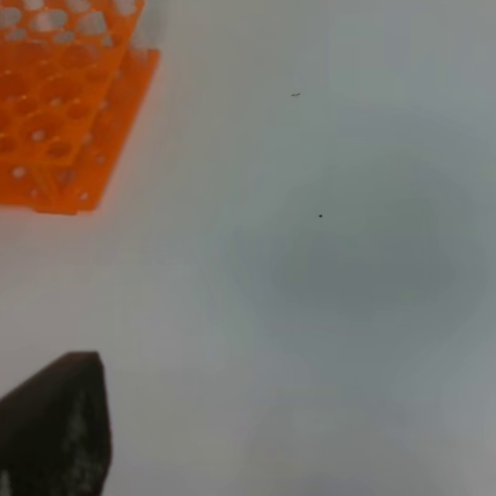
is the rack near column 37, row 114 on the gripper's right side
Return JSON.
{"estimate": false}
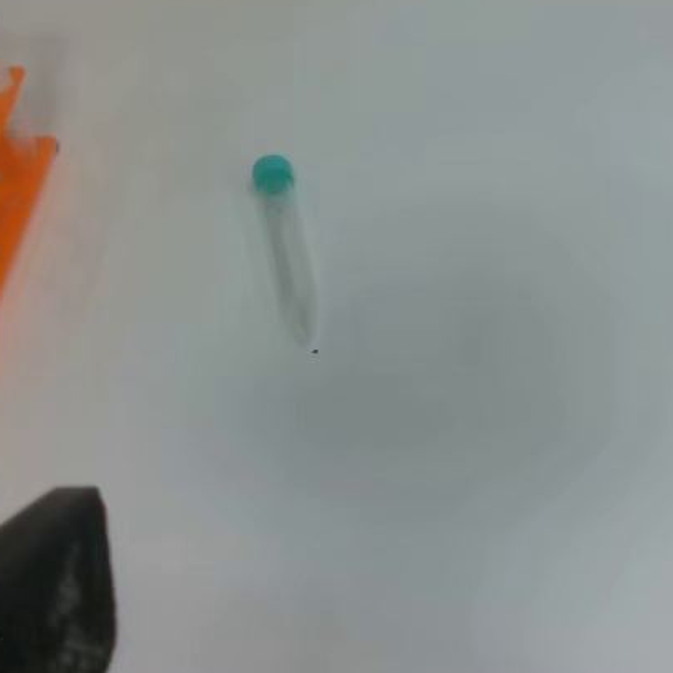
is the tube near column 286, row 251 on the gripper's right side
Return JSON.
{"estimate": false}
